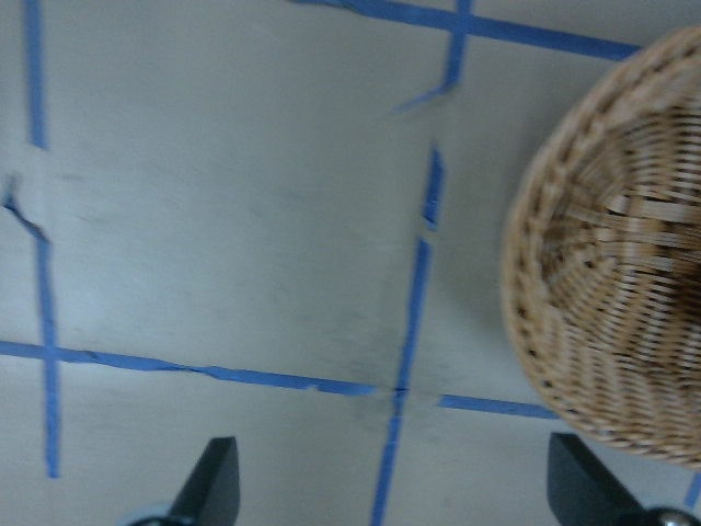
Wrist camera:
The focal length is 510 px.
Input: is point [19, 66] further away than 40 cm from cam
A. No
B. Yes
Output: A
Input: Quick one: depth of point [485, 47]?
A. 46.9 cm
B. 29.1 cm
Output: B
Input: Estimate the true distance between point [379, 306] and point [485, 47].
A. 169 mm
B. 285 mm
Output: A
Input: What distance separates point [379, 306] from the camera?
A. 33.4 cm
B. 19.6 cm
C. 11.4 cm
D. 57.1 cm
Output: A
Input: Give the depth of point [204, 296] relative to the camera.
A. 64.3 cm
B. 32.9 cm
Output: B
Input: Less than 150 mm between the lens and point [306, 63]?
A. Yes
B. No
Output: B
